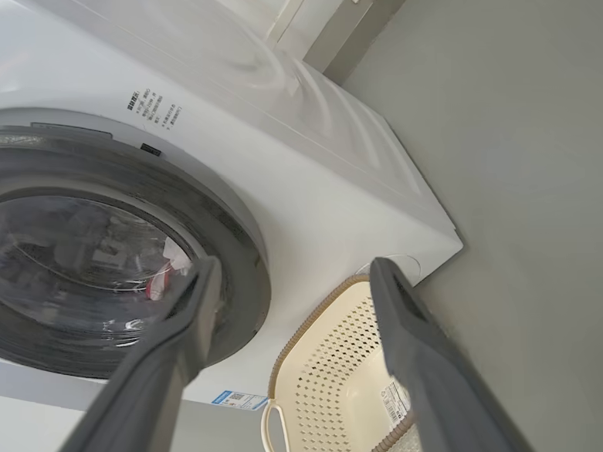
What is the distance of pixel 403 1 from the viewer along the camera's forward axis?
102.8 cm

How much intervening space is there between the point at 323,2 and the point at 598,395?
47.25 inches

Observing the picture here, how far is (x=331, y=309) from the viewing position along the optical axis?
0.592m

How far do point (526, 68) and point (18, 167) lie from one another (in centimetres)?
70.1

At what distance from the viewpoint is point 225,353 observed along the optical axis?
0.579 meters

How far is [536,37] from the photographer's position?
612 millimetres

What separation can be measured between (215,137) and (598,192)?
45.0 centimetres

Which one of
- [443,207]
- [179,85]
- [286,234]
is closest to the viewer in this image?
[179,85]

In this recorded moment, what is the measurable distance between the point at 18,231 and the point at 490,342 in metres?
0.623

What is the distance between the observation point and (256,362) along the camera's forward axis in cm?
67.3

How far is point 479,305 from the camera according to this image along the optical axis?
21.37 inches

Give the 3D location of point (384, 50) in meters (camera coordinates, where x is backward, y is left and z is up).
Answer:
(-1.020, -0.216, 0.460)

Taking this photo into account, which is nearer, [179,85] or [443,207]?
[179,85]

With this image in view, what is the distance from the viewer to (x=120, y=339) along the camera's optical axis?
1.960 feet

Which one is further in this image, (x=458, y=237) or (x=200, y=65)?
(x=458, y=237)

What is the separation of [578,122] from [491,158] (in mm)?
124

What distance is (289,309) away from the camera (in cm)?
60.5

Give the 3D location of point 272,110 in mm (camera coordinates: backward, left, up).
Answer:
(-463, 36, 139)

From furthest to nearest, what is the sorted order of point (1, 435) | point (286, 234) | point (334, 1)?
point (1, 435) > point (334, 1) > point (286, 234)

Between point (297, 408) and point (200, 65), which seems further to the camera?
point (297, 408)

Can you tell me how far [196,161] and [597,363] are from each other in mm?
480

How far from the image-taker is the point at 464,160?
2.154 feet

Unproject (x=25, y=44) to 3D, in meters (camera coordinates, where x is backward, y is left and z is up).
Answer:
(-0.321, 0.242, 0.160)
